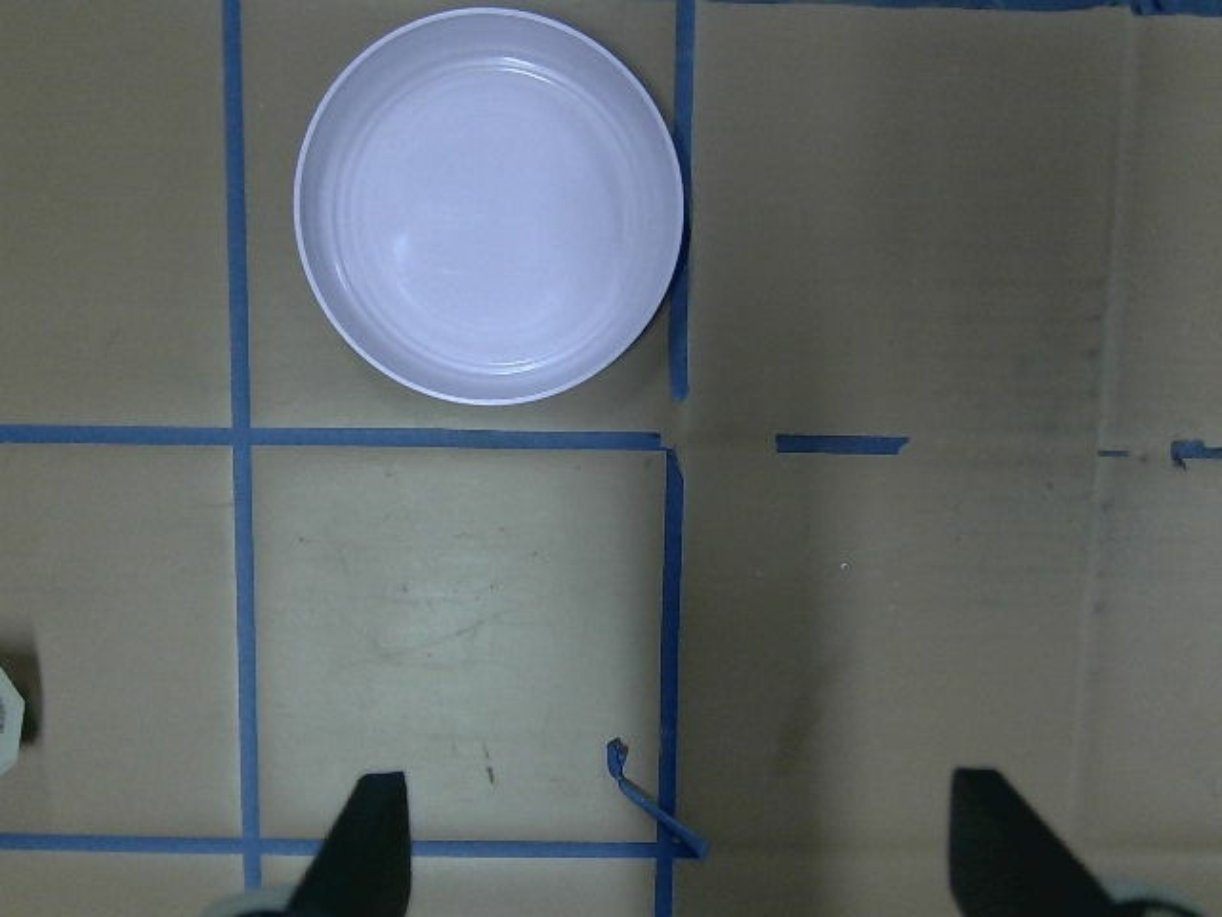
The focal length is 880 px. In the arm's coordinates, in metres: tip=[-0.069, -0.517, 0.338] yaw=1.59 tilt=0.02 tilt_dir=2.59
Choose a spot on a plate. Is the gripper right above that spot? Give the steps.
Plate: at (489, 186)
Spot straight below the gripper: (633, 508)
Error right in the image ~ -0.076 m
Error up in the image ~ 0.176 m
Image right, in the arm's axes = (cos(yaw), sin(yaw)) = (cos(1.59), sin(1.59)) = (-0.019, 1.000)
Image up, in the arm's axes = (-sin(yaw), cos(yaw)) = (-1.000, -0.019)
Move = error right * image right + error up * image up = -0.076 * (-0.019, 1.000) + 0.176 * (-1.000, -0.019) = (-0.175, -0.079) m
Goal = tip + move = (-0.069, -0.517) + (-0.175, -0.079) = (-0.244, -0.596) m
Length of the move = sqrt((-0.175)**2 + (-0.079)**2) = 0.192 m
Lined up (within 0.02 m)? 0.192 >= 0.02, so no
